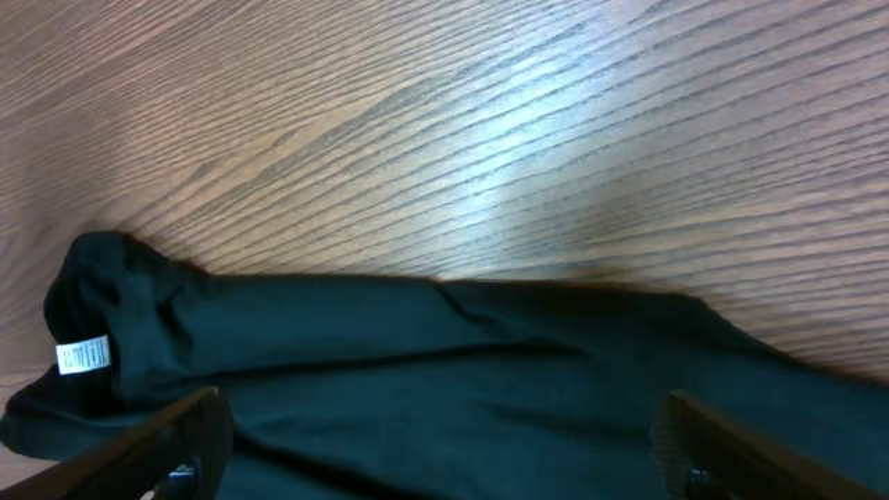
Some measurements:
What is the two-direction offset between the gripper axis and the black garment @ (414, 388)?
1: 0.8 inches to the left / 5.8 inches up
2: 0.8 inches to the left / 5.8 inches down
2
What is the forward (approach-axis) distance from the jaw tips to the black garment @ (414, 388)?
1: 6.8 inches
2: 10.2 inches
1
